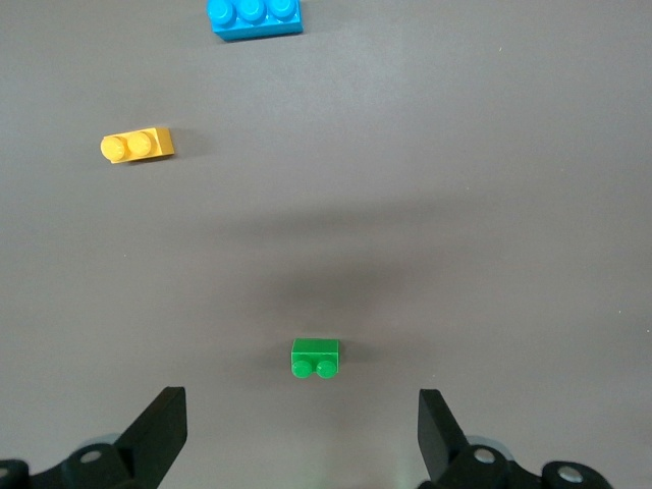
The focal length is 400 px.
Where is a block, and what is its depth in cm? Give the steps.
Pixel: (236, 19)
Edge pixels: (211, 20), (301, 20)
Apparent span = 301 - 211 = 90 px
Real span ≈ 9.2 cm
Depth = focal length · real span / apparent span = 400 · 9.2 / 90 = 40.9 cm
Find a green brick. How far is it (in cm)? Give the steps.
Pixel: (313, 356)
Edge pixels: (291, 358), (338, 358)
Apparent span = 338 - 291 = 47 px
Real span ≈ 6.1 cm
Depth = focal length · real span / apparent span = 400 · 6.1 / 47 = 51.9 cm
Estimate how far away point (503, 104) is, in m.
0.46
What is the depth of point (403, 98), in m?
0.46
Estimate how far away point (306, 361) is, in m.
0.51
